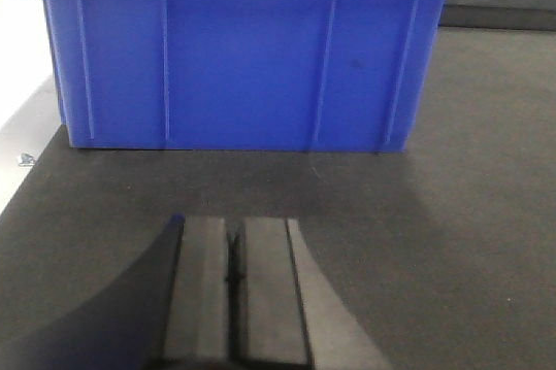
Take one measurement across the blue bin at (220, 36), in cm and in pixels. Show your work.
Real span ≈ 31.6 cm
Edges: (49, 34), (432, 40)
Span in pixels = √((432 − 49)² + (40 − 34)²) = 383 px
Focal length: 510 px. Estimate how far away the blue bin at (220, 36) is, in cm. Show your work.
Distance from the camera = focal length × real span / span in pixels = 510 × 31.6 / 383 = 42.1 cm
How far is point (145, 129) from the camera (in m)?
0.451
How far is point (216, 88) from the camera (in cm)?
43.7
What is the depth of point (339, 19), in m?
0.413
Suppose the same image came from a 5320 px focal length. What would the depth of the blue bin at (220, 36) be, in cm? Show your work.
Distance from the camera = focal length × real span / span in pixels = 5320 × 31.6 / 383 = 438.9 cm
